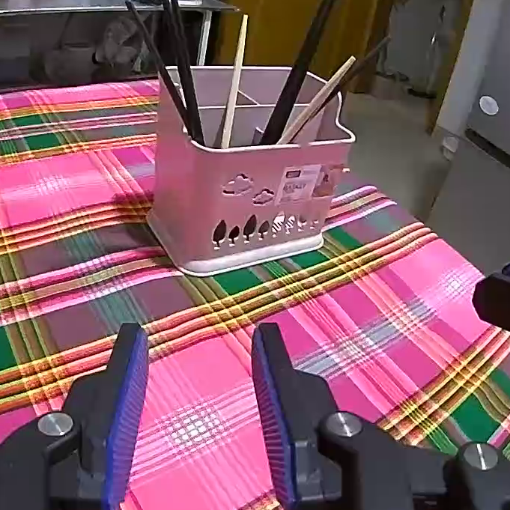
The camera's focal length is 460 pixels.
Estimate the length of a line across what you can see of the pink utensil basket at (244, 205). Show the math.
Physical size ~ 18.1 cm
Edge pixels: (242, 267), (262, 66)
Apparent size = sqrt((262 - 242)**2 + (267 - 66)**2) = 202 px
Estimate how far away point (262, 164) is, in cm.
33.3
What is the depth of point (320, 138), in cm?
40.7
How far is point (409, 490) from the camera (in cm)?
5.8
